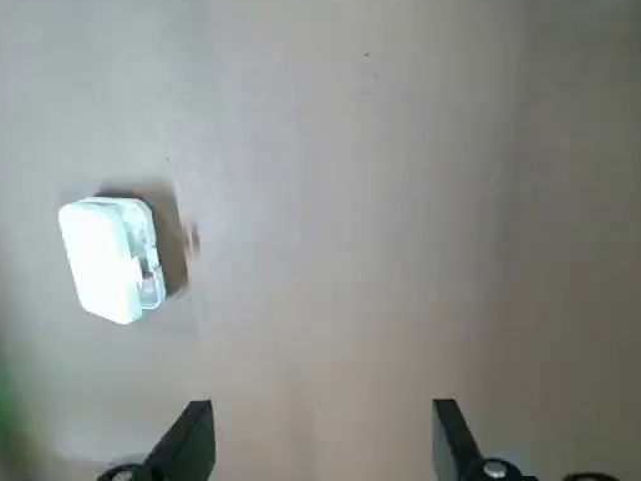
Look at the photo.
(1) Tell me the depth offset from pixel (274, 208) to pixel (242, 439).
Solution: 11.6cm farther.
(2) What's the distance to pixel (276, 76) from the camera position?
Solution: Estimated at 38.6cm.
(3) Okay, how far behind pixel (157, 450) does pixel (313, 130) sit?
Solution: 27.5cm behind.
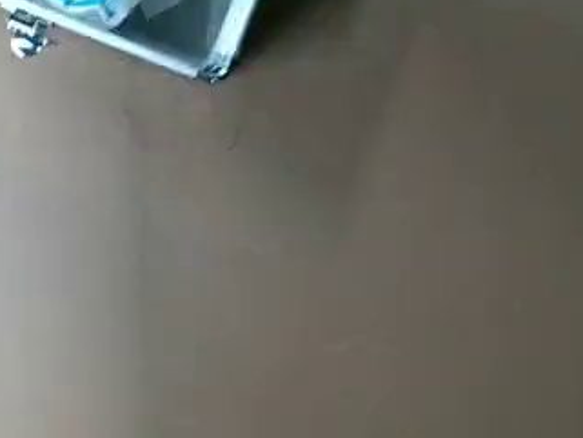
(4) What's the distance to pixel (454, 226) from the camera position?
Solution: Estimated at 58.0cm.
